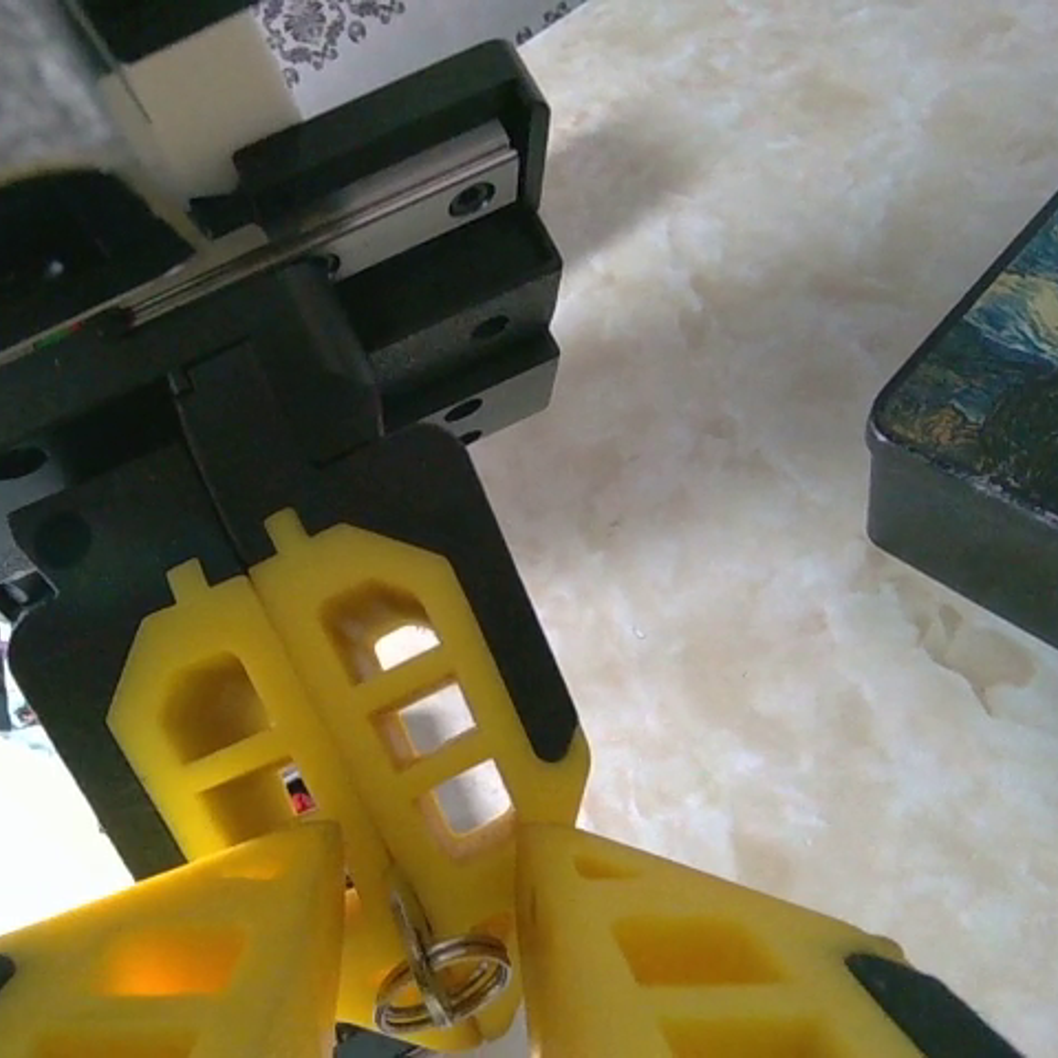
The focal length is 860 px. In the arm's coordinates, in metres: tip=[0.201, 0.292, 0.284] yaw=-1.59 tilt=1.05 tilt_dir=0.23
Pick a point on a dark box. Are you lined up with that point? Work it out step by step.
Dark box: at (1001, 430)
Going straight down, the gripper lands at: (438, 856)
Gap right in the image ~ 0.121 m
Gap up in the image ~ 0.152 m
Image right, in the arm's axes = (cos(yaw), sin(yaw)) = (cos(-1.59), sin(-1.59)) = (-0.019, -1.000)
Image up, in the arm's axes = (-sin(yaw), cos(yaw)) = (1.000, -0.019)
Move = gap right * image right + gap up * image up = 0.121 * (-0.019, -1.000) + 0.152 * (1.000, -0.019) = (0.150, -0.124) m
Goal = tip + move = (0.201, 0.292) + (0.150, -0.124) = (0.351, 0.168) m
Length of the move = sqrt(0.150**2 + (-0.124)**2) = 0.195 m
Lined up (within 0.02 m)? 0.195 >= 0.02, so no
